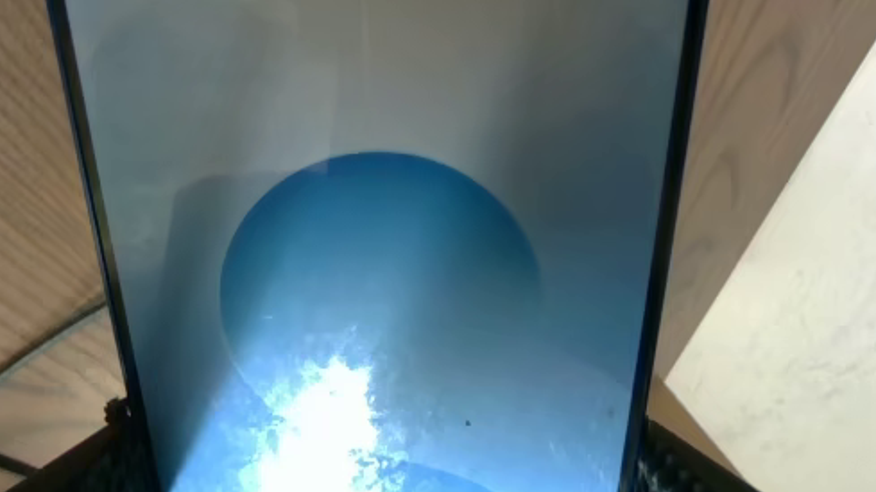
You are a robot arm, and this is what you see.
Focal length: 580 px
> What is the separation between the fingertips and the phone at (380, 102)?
It's 57 mm.
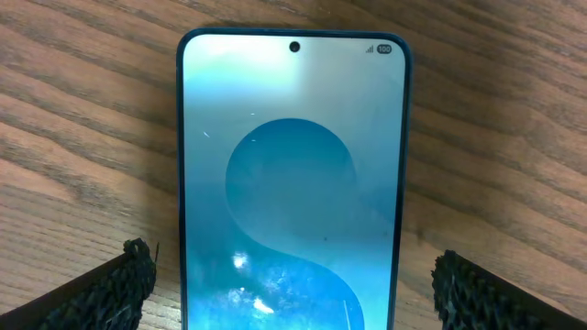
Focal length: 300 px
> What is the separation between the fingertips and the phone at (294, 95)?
It's 56 mm.
